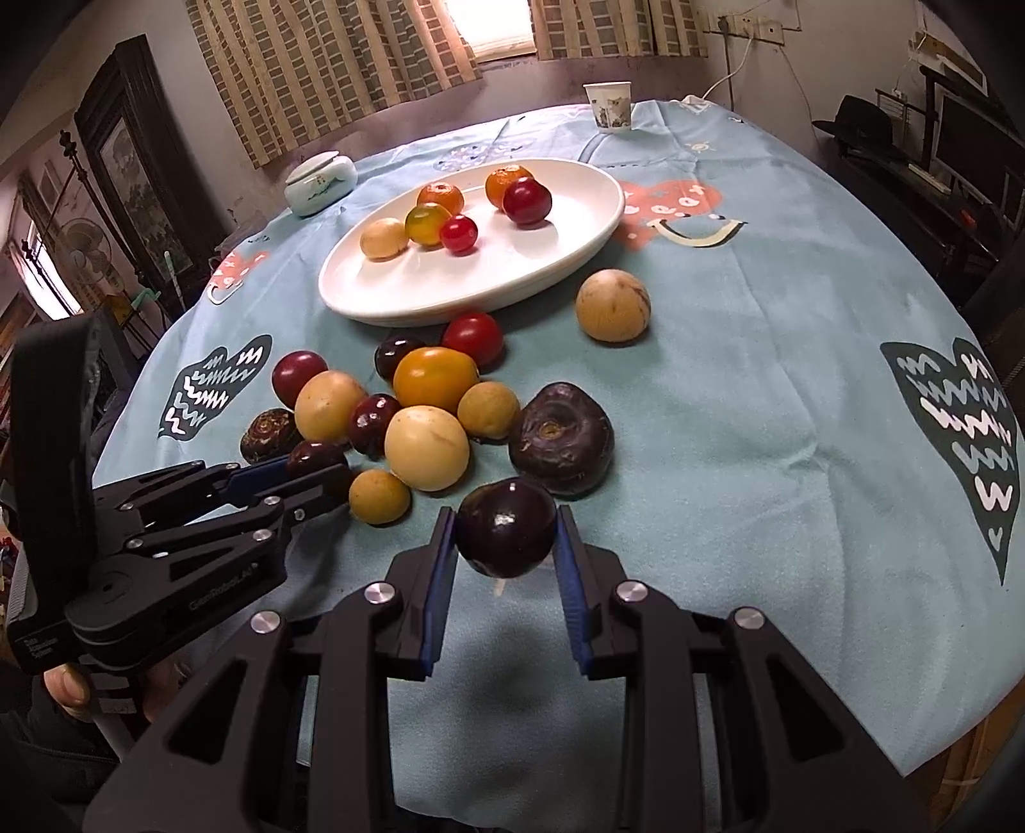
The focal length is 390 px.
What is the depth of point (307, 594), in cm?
15.5
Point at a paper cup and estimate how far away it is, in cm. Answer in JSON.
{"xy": [610, 99], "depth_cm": 41.2}
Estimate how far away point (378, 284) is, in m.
0.302
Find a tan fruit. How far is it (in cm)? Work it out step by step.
Location: (489, 406)
Edge pixels: (474, 436), (501, 383)
Size in the image = sqrt((501 - 474)^2 + (436 - 383)^2) = 59 px
Real size ≈ 2.7 cm
Distance from the camera = focal length * real size / size in the image = 390 * 2.7 / 59 = 17.8 cm
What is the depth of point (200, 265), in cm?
122.2
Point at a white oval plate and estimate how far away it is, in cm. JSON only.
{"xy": [418, 288], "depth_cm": 28.1}
